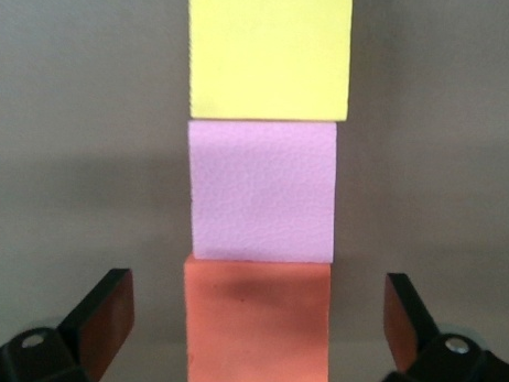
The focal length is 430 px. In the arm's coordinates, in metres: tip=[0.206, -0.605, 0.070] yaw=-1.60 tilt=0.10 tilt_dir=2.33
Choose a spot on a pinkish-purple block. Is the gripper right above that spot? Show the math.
Pinkish-purple block: at (262, 176)
Spot straight below the gripper: (265, 272)
Offset right in the picture ≈ 0.001 m
Offset up in the picture ≈ 0.041 m
Picture right, in the arm's axes = (cos(yaw), sin(yaw)) = (cos(-1.60), sin(-1.60)) = (-0.029, -1.000)
Picture up, in the arm's axes = (-sin(yaw), cos(yaw)) = (1.000, -0.029)
Move = offset right × picture right + offset up × picture up = 0.001 × (-0.029, -1.000) + 0.041 × (1.000, -0.029) = (0.041, -0.002) m
Target = tip + move = (0.206, -0.605) + (0.041, -0.002) = (0.247, -0.607) m
Length of the move = √(0.041² + (-0.002)²) = 0.041 m
Lined up (within 0.02 m)? 0.041 ≥ 0.02, so no
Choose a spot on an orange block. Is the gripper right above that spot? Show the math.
Orange block: at (257, 320)
Spot straight below the gripper: (265, 272)
Offset right in the picture ≈ -0.003 m
Offset up in the picture ≈ -0.023 m
Picture right, in the arm's axes = (cos(yaw), sin(yaw)) = (cos(-1.60), sin(-1.60)) = (-0.029, -1.000)
Picture up, in the arm's axes = (-sin(yaw), cos(yaw)) = (1.000, -0.029)
Move = offset right × picture right + offset up × picture up = -0.003 × (-0.029, -1.000) + (-0.023) × (1.000, -0.029) = (-0.023, 0.004) m
Target = tip + move = (0.206, -0.605) + (-0.023, 0.004) = (0.183, -0.601) m
Length of the move = √((-0.023)² + 0.004²) = 0.023 m
Lined up (within 0.02 m)? 0.023 ≥ 0.02, so no
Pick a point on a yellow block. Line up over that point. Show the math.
Yellow block: at (269, 22)
Spot straight below the gripper: (265, 272)
Offset right in the picture ≈ 0.005 m
Offset up in the picture ≈ 0.102 m
Picture right, in the arm's axes = (cos(yaw), sin(yaw)) = (cos(-1.60), sin(-1.60)) = (-0.029, -1.000)
Picture up, in the arm's axes = (-sin(yaw), cos(yaw)) = (1.000, -0.029)
Move = offset right × picture right + offset up × picture up = 0.005 × (-0.029, -1.000) + 0.102 × (1.000, -0.029) = (0.102, -0.008) m
Target = tip + move = (0.206, -0.605) + (0.102, -0.008) = (0.308, -0.613) m
Length of the move = √(0.102² + (-0.008)²) = 0.102 m
Already lined up (within 0.02 m)? 0.102 ≥ 0.02, so no
